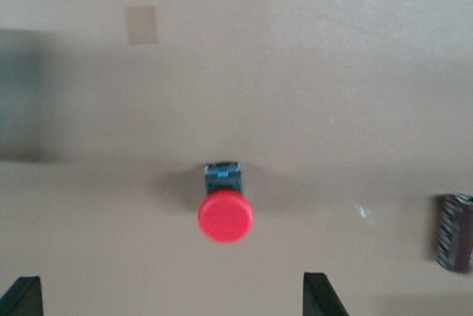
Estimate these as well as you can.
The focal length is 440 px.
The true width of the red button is 1.5 in.
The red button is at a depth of 12.0 in.
